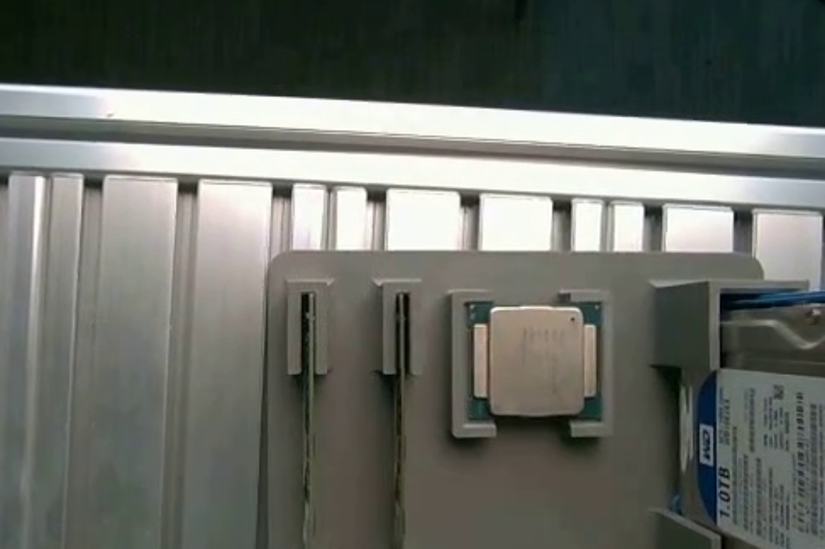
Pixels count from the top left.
Pulling the hard drive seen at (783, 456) to centre it in the picture: is the trailing edge its right or left side? Right.
If this image were projected onto a thin screen and watched from in front of the screen, would the processor chip seen at (534, 339) appear to the right or left of the hard drive? Left.
